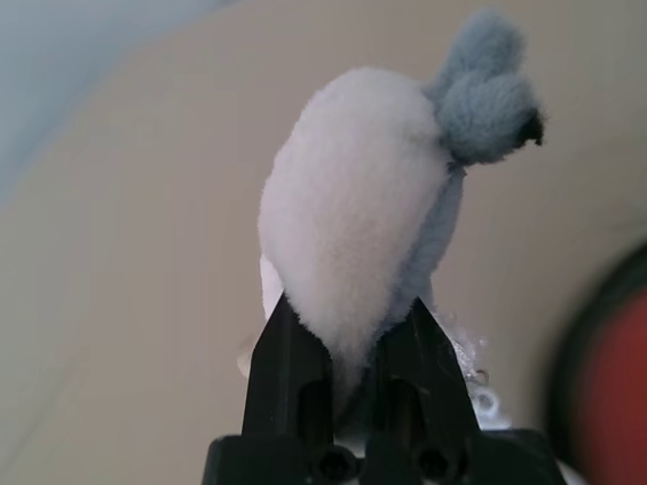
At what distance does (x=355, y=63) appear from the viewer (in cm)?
42.1

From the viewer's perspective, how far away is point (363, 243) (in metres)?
0.098

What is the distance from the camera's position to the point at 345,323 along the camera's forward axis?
9.6 centimetres

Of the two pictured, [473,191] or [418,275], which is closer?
[418,275]

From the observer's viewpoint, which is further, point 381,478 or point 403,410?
point 403,410

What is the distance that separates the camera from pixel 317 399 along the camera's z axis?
0.279ft

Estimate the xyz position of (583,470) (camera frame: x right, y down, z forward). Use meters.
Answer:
(0.090, 0.079, 0.155)

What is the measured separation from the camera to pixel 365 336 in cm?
9.6

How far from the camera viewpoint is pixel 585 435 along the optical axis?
0.162 m

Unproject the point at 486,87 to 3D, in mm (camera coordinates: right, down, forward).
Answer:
(34, -32, 95)

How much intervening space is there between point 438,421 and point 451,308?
6.10 inches

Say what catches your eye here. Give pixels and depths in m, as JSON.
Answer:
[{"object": "plush toy", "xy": [356, 198], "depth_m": 0.099}]

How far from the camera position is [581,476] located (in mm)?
154

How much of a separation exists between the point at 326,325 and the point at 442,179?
0.136ft

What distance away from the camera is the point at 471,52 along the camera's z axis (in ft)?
0.326
